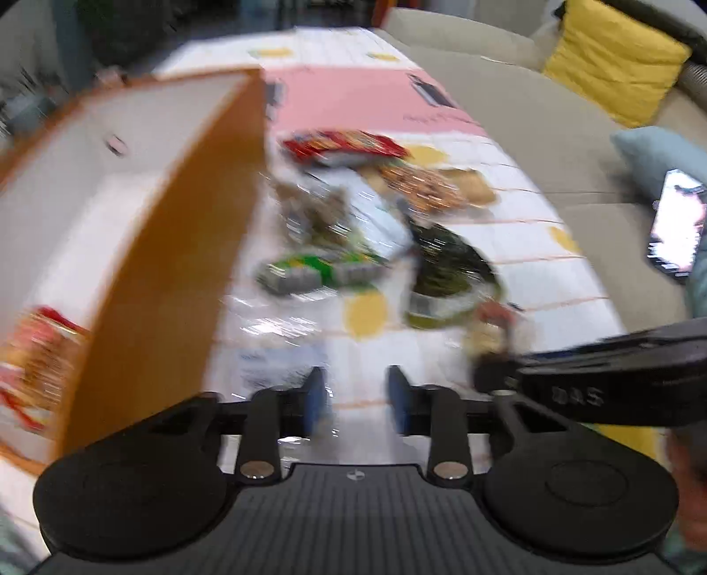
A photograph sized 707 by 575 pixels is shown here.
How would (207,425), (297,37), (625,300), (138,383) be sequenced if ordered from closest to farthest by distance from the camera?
(207,425), (138,383), (625,300), (297,37)

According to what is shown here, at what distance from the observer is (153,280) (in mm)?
118

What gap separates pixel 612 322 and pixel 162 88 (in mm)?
471

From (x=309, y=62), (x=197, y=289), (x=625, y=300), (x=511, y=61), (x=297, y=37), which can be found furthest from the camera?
(x=511, y=61)

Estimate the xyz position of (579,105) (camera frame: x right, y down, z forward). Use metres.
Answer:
(0.601, -0.511, 0.617)

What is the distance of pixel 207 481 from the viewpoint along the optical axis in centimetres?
5.4

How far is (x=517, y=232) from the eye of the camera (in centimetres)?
29.0

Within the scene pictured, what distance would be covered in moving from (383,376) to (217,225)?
13.9cm

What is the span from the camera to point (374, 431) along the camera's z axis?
0.602 ft

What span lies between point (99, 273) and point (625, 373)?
0.343 meters

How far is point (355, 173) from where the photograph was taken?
299mm

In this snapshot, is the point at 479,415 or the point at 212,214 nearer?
the point at 479,415

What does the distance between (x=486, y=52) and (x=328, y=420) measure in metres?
1.133

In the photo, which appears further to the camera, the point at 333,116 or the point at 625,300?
the point at 333,116

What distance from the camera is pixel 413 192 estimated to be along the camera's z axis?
0.896 ft

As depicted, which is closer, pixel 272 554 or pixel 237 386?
pixel 272 554

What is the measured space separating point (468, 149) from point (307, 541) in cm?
42.4

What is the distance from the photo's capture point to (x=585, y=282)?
26.4cm

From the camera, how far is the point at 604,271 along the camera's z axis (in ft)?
0.955

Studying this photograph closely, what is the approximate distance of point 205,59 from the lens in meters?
0.570

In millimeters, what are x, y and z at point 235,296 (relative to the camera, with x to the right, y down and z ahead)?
(-86, 0, 227)

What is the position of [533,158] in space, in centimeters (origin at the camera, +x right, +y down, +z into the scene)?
(26.1, -20.1, 40.2)

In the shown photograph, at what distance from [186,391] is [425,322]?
0.518 ft
